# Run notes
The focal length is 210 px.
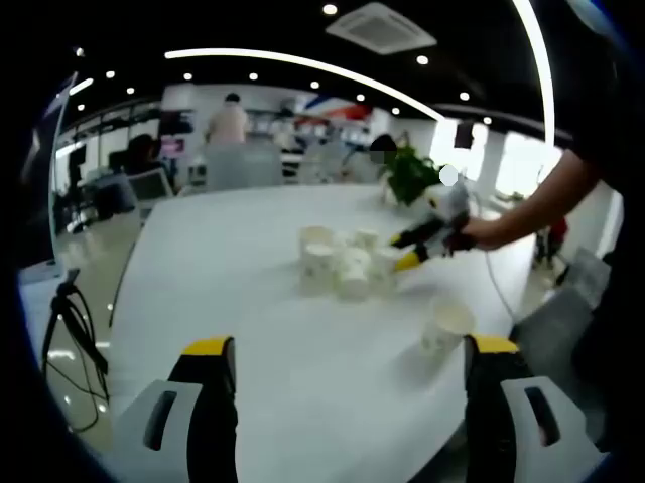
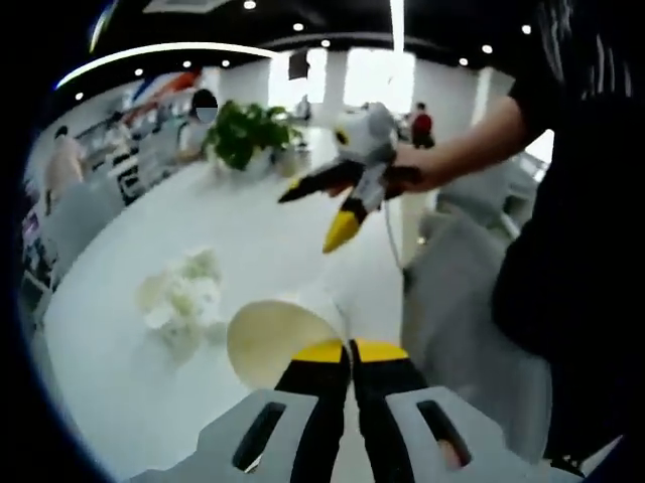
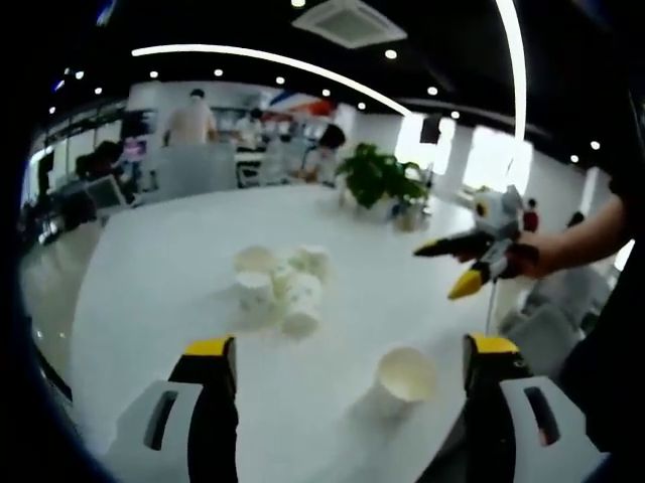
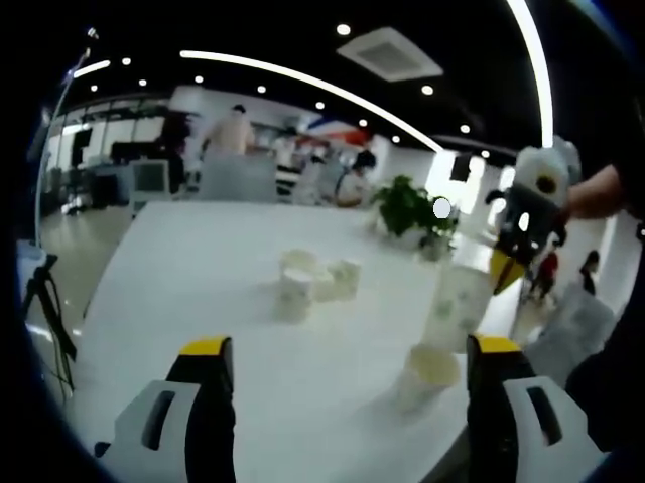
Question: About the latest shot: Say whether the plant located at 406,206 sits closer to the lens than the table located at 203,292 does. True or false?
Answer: false

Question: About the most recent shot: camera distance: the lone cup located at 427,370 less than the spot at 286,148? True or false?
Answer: true

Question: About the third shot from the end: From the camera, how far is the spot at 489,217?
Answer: 1130 mm

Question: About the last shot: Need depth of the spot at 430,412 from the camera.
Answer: 218 mm

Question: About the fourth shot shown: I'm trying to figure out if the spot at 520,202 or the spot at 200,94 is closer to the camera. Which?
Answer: the spot at 520,202

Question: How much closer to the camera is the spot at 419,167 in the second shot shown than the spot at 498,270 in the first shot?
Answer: 319 mm

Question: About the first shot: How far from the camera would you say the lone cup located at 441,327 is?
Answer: 238 mm

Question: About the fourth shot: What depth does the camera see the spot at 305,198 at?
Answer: 2516 mm

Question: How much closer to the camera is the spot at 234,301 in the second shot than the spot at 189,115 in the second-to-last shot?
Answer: 1100 mm

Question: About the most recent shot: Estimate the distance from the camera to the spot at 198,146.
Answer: 2205 mm

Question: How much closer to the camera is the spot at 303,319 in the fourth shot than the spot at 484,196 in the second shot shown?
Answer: 760 mm

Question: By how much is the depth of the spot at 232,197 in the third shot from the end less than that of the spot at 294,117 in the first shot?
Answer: 3840 mm

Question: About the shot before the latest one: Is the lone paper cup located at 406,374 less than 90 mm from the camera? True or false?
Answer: false

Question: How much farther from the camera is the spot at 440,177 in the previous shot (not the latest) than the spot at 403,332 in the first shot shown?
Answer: 4478 mm

